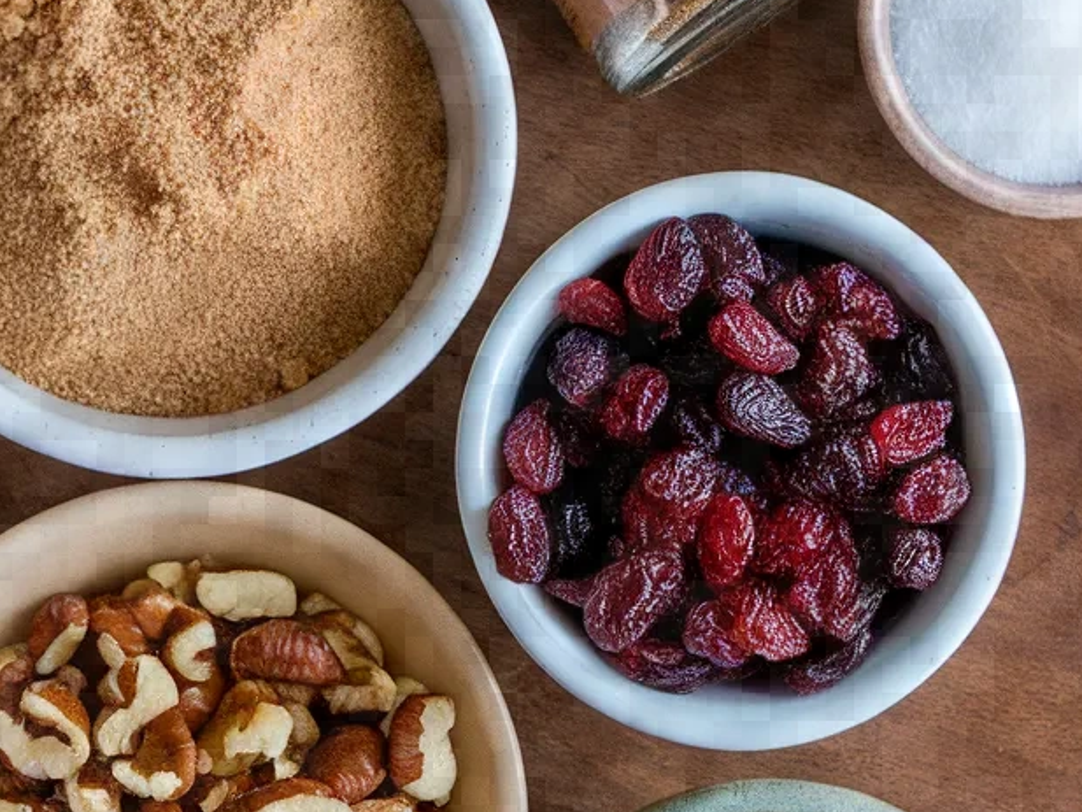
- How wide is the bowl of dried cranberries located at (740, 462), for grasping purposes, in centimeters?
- 9.2 cm.
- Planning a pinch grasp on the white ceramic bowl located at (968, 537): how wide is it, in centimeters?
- 9.2 cm.
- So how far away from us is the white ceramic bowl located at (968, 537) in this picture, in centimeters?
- 51.7 cm.
